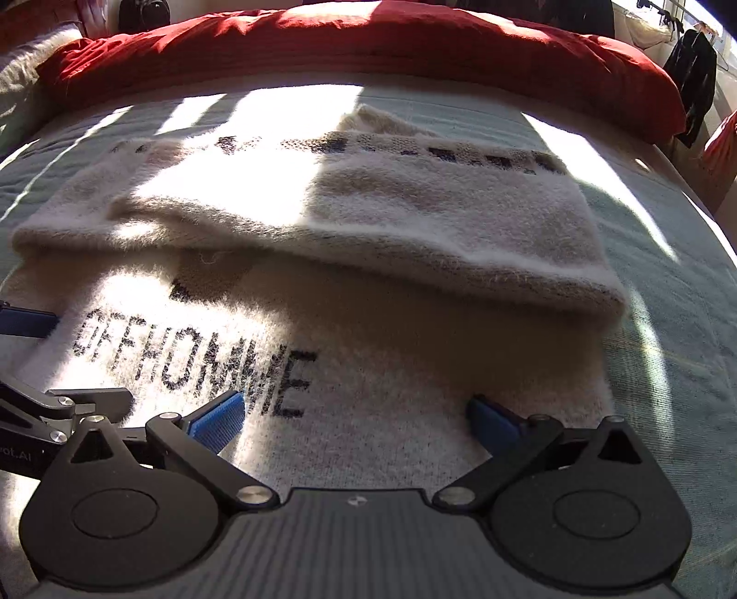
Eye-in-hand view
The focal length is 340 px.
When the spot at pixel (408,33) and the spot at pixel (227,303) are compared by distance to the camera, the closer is the spot at pixel (227,303).
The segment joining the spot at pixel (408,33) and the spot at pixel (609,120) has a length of 398 millimetres.
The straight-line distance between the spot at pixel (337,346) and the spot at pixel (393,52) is 579 millimetres.
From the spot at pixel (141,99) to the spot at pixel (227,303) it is 532 millimetres.
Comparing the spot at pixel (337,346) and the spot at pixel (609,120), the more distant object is the spot at pixel (609,120).
